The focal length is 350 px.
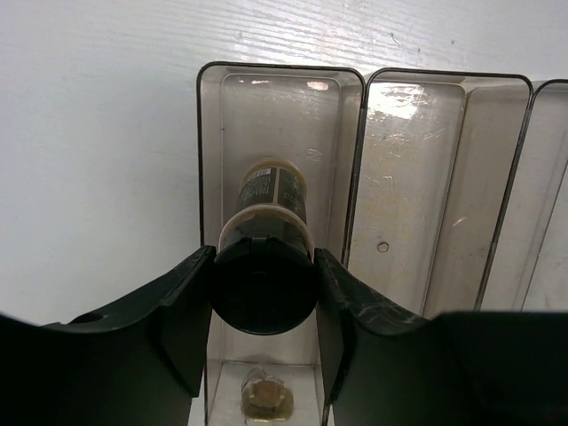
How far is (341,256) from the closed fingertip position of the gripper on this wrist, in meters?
0.113

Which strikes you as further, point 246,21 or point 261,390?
point 261,390

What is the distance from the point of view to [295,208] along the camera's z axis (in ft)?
0.546

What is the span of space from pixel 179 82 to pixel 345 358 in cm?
19.9

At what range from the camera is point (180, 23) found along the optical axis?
0.208 metres

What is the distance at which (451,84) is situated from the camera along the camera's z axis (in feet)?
0.708

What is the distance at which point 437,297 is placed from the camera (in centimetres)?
26.5

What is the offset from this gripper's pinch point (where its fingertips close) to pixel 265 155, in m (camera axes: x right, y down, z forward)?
(-0.002, -0.057, 0.082)

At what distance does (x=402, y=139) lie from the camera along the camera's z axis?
227 mm

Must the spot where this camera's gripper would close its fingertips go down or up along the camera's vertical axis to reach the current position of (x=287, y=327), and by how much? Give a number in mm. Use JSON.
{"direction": "down", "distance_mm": 26}

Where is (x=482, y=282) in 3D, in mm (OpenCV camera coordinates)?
(155, 50, 260)

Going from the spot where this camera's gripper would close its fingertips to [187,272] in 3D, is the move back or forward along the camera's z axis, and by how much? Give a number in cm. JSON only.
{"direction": "back", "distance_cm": 3.9}

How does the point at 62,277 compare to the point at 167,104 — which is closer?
the point at 167,104

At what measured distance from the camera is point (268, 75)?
21.6 centimetres

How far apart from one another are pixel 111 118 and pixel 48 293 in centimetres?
14.9

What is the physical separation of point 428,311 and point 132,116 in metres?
0.256

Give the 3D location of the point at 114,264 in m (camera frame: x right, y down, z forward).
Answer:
(-0.123, 0.036, 0.260)

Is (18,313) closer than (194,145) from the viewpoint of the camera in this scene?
No

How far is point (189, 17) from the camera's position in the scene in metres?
0.206

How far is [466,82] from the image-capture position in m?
0.215

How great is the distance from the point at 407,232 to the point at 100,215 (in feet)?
0.721

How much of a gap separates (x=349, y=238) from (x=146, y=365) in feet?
0.641

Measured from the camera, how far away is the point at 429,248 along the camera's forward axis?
252 millimetres

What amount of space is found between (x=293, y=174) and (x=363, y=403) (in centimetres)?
16.4

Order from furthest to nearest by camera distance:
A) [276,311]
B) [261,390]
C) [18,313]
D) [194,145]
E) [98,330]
[18,313]
[261,390]
[194,145]
[276,311]
[98,330]

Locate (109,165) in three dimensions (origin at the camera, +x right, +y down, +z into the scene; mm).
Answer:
(-114, -35, 236)

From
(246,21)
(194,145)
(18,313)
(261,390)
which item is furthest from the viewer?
(18,313)
